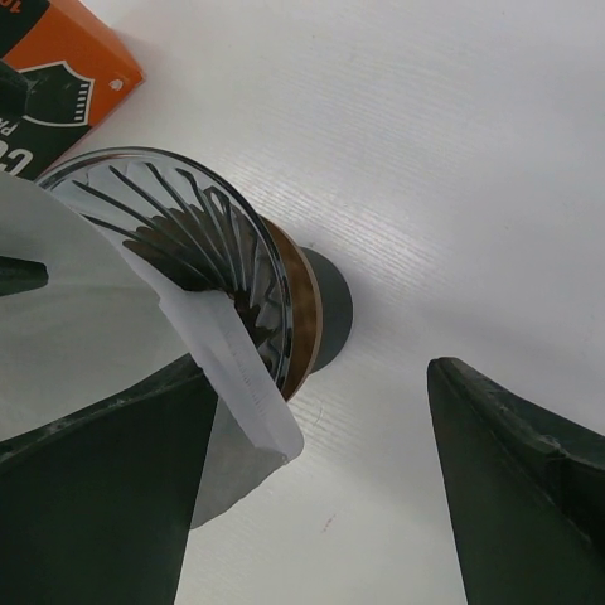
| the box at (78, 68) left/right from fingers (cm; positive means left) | 16.3 |
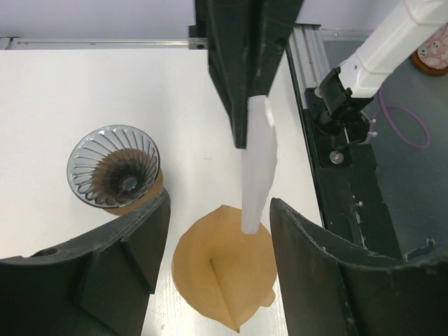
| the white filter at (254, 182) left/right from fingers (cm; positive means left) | -2.2 |
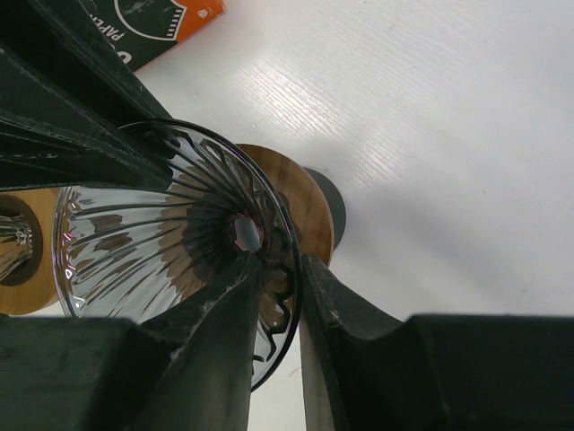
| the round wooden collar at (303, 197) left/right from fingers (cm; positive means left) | -1.2 |
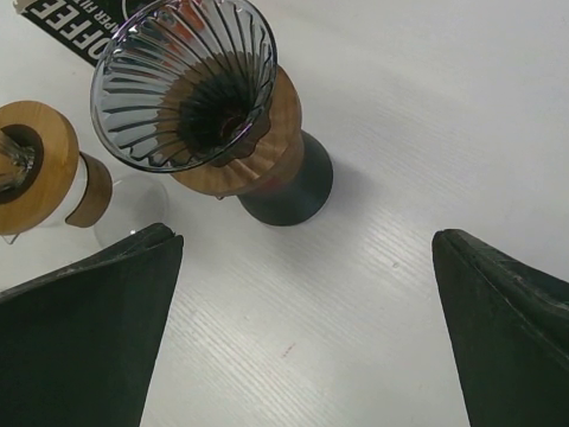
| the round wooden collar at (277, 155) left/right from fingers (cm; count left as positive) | 2.0 |
